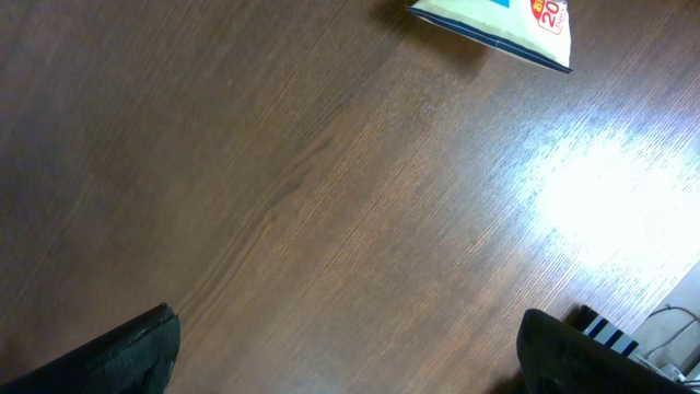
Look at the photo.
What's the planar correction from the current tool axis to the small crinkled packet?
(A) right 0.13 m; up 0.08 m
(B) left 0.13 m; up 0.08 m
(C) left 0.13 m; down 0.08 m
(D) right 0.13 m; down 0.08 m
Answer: A
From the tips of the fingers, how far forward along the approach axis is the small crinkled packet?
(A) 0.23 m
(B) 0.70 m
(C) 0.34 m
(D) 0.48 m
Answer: A
